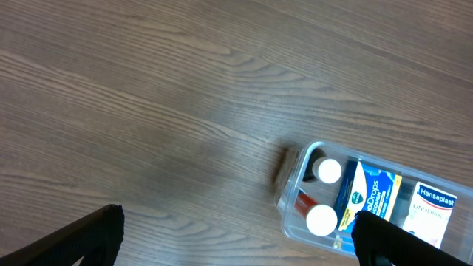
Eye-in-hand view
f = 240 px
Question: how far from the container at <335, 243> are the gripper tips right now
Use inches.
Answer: 11.4 in

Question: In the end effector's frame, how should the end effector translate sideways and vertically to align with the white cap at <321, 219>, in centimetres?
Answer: 9.2 cm right, then 12.7 cm down

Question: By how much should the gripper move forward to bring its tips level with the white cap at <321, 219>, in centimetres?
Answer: 12.3 cm

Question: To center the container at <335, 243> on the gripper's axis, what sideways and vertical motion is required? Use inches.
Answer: 5.3 in right, then 8.1 in down

